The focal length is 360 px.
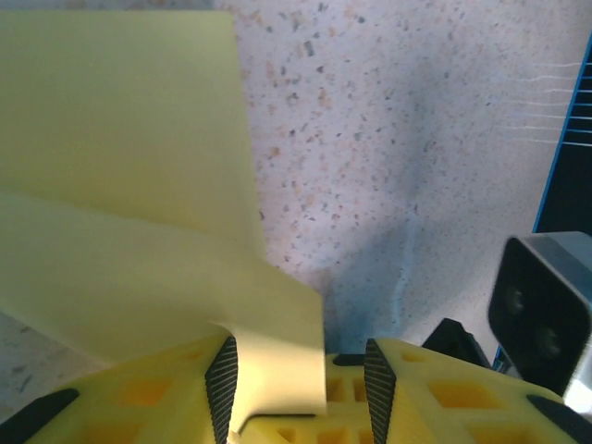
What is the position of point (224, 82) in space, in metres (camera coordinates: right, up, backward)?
(-0.018, 0.034, -0.089)

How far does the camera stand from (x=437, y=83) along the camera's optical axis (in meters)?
0.17

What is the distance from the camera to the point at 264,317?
9.9cm

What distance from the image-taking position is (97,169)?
69 mm

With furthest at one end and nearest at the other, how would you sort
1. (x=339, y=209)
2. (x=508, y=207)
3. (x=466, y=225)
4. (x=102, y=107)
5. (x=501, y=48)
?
(x=508, y=207) > (x=466, y=225) > (x=501, y=48) > (x=339, y=209) > (x=102, y=107)

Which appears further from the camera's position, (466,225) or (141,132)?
(466,225)

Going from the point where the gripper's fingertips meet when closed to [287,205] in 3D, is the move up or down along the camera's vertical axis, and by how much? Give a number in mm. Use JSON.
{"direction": "up", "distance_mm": 39}

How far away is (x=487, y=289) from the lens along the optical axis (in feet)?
1.23

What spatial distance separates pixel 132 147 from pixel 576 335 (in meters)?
0.12

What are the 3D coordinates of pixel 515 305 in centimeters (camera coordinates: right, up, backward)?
(7.3, -2.8, -11.8)

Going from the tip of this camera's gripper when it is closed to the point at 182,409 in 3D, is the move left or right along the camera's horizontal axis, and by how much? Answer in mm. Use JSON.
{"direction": "left", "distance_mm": 20}

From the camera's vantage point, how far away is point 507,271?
0.393 feet

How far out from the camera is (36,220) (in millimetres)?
65

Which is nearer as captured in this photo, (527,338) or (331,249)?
(527,338)

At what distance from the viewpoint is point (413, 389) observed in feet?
0.21

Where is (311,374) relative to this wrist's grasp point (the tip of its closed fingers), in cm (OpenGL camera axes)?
(0.3, -1.3, -1.7)

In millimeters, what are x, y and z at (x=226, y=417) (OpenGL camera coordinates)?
(-17, -46, -85)

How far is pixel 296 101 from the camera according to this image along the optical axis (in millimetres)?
109

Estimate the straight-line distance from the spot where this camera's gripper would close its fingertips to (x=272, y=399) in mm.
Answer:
31

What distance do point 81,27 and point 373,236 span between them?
0.13 meters

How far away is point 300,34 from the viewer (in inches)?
4.07

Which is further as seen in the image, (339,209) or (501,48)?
(501,48)

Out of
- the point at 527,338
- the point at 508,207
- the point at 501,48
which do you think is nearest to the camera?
the point at 527,338

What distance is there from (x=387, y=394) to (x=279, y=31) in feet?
0.31

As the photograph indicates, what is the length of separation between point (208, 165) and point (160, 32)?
0.03 m

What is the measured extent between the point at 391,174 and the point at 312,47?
0.07 metres
